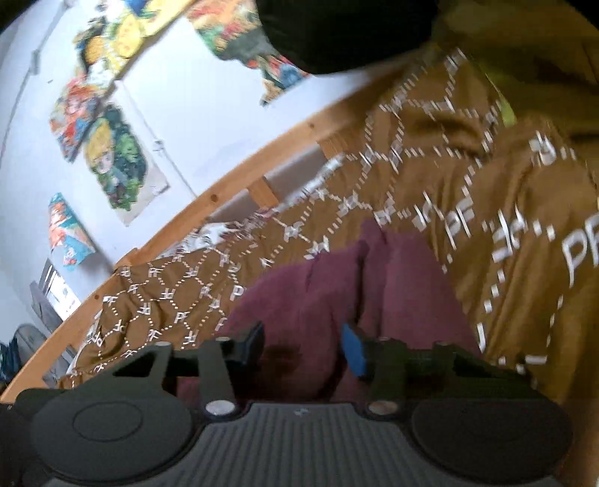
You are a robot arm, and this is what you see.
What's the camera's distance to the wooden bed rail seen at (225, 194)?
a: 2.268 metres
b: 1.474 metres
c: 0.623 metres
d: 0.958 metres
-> c
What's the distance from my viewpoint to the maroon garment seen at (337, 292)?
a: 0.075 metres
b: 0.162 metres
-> b
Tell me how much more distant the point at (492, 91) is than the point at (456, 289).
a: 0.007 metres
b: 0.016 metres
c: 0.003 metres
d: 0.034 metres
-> d
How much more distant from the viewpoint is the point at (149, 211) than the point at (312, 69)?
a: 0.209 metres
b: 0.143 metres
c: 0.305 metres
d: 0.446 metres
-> d
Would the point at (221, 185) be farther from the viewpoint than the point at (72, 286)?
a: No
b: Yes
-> a
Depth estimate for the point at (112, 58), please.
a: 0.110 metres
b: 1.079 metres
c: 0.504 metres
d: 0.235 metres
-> c
